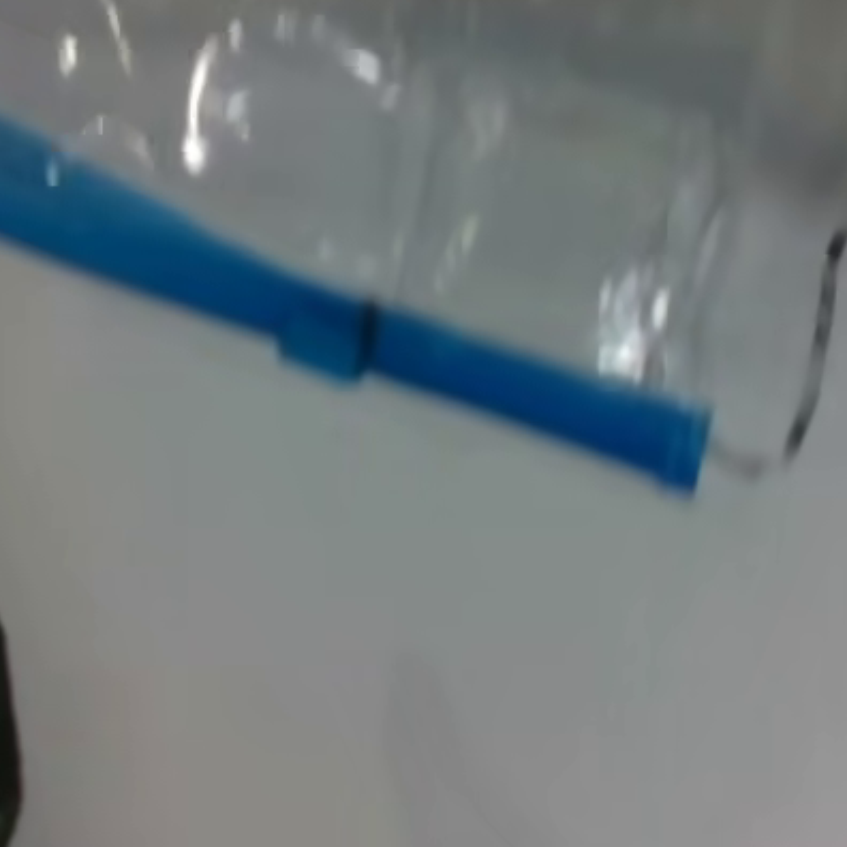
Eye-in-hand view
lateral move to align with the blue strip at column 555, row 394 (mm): right 11
